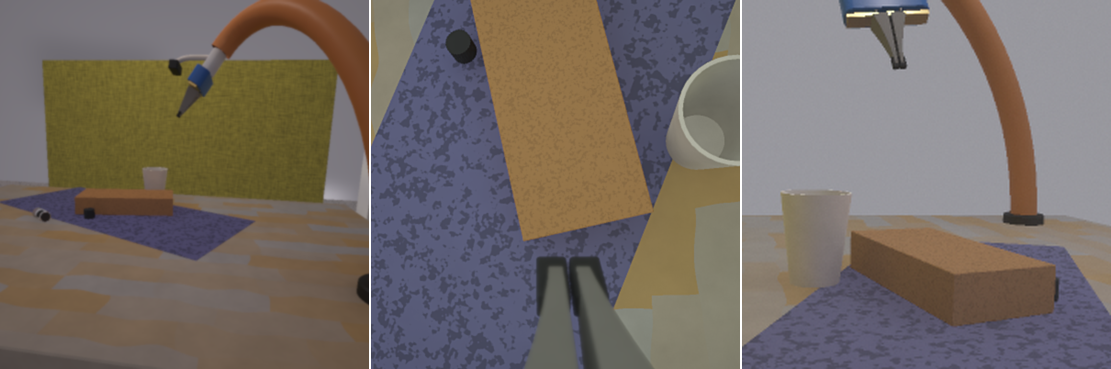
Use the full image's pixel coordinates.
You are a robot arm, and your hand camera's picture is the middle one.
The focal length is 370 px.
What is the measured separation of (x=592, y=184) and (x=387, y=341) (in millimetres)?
266

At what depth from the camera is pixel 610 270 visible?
36.3 cm

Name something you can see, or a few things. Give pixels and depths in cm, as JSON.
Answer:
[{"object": "cap", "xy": [461, 46], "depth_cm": 37.6}, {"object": "cup", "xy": [732, 114], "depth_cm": 33.8}, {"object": "box", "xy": [557, 99], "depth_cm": 33.6}]

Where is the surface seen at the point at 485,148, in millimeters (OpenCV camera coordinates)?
(-73, -38, 387)

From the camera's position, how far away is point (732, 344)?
349 millimetres

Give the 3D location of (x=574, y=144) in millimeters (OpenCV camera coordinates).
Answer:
(16, -35, 331)

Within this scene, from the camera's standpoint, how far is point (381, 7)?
0.415 m

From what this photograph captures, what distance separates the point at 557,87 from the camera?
33.7 centimetres

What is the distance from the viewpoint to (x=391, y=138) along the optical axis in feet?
1.302

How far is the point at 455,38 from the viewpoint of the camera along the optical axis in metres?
0.378

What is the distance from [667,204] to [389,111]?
0.310 meters

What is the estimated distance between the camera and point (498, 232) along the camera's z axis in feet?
1.235

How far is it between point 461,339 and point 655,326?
0.189 m

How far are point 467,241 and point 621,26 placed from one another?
10.71 inches

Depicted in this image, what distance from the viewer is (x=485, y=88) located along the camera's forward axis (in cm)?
39.4
